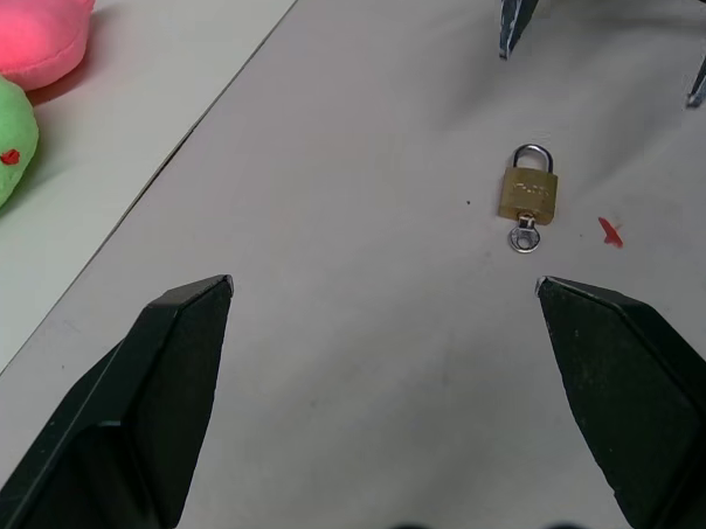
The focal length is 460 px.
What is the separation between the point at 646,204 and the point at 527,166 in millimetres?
53

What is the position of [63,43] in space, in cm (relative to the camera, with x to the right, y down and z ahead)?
(-16.6, -12.7, 25.7)

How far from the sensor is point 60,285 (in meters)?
0.210

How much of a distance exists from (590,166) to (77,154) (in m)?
0.264

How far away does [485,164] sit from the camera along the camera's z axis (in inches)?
8.59

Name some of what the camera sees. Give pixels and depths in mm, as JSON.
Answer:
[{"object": "padlock", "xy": [527, 195], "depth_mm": 200}, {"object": "small silver key", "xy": [523, 235], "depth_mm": 198}]

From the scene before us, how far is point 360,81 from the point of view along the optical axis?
0.254 metres

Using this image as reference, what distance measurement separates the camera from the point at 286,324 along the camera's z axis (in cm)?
18.9

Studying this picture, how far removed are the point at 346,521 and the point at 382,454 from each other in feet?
0.080

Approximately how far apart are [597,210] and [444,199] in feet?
0.217

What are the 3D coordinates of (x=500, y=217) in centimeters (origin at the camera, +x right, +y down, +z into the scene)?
(6.5, -2.1, 20.4)

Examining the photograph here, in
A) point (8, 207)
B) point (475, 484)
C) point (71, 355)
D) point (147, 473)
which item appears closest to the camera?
point (147, 473)

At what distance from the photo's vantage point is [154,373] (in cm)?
6.4

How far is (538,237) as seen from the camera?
0.197 metres

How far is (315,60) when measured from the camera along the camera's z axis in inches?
10.51

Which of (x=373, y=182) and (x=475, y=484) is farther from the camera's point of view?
(x=373, y=182)

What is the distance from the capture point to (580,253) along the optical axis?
19.1 centimetres

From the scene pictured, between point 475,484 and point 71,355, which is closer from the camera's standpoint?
point 475,484
